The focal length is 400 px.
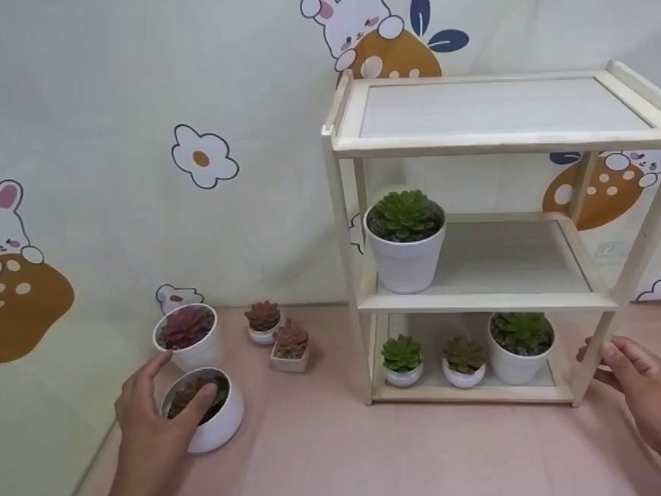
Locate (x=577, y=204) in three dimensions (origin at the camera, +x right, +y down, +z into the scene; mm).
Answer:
(340, -59, 503)

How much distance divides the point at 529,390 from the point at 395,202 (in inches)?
13.76

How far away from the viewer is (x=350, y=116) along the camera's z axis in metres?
0.373

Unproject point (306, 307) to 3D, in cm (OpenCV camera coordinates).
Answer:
(-4.2, 11.0, 74.6)

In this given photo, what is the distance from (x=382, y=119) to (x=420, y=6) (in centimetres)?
14.4

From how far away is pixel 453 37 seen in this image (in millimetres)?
396

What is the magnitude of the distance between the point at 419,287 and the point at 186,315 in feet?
1.230

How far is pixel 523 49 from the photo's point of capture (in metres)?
0.405

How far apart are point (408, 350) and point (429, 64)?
36.8 centimetres

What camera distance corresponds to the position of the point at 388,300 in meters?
0.454

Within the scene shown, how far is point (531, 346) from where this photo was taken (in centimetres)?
49.8

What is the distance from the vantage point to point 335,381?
0.636m

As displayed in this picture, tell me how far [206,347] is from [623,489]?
640mm

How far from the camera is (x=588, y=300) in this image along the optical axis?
41.0 centimetres

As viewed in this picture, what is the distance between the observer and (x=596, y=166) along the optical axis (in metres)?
0.474

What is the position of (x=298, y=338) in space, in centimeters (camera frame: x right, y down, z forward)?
(-4.7, 13.7, 62.0)

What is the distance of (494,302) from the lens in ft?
1.421

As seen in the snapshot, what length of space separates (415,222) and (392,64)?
0.189 m
